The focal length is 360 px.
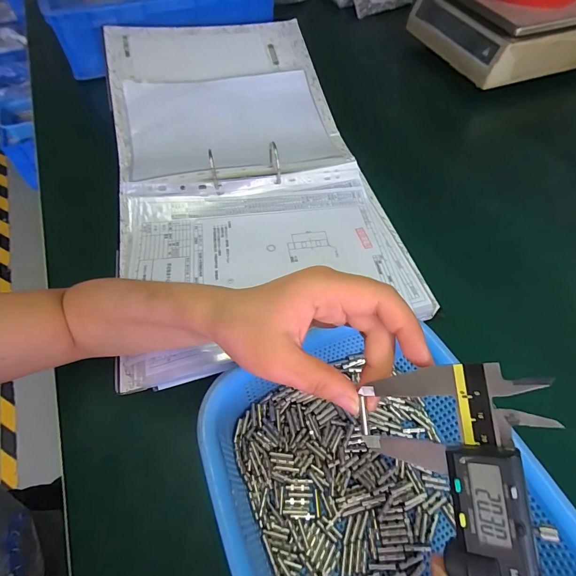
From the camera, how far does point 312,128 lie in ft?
1.783

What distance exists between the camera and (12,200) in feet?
4.374

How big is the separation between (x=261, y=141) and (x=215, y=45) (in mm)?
217

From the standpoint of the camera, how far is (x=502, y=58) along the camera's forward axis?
1.872 ft

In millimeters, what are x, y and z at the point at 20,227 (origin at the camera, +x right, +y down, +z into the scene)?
(-1028, -232, 1367)

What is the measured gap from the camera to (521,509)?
0.468 ft

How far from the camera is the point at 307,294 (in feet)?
0.627

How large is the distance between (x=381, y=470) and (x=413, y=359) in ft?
0.562

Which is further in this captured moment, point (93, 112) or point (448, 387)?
point (93, 112)

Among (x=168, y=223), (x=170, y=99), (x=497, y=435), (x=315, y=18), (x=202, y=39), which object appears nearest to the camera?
(x=497, y=435)

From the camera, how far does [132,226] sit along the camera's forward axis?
0.423 m

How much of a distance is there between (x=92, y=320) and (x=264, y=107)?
0.428 metres

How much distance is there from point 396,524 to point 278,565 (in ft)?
0.316

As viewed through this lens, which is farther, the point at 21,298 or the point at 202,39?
the point at 202,39

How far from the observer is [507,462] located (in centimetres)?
14.8

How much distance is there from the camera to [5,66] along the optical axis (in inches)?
58.15

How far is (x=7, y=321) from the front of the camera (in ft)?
0.908

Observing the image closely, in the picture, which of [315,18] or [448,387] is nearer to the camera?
[448,387]

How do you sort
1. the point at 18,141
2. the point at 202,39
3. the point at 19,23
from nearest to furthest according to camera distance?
the point at 202,39 < the point at 18,141 < the point at 19,23

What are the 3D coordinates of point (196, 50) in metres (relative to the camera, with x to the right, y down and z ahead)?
(-0.150, -0.386, 0.580)

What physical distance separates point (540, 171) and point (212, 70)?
1.818 feet

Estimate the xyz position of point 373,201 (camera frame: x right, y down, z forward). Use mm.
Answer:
(117, -118, 489)

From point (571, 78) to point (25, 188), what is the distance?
1624mm
